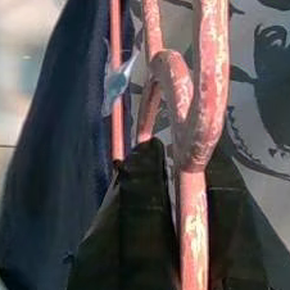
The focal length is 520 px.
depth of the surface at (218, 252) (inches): 2.8
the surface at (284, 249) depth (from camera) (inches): 3.0
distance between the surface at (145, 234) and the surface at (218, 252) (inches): 0.4
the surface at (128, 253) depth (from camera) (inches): 2.8
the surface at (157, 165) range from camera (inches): 3.4
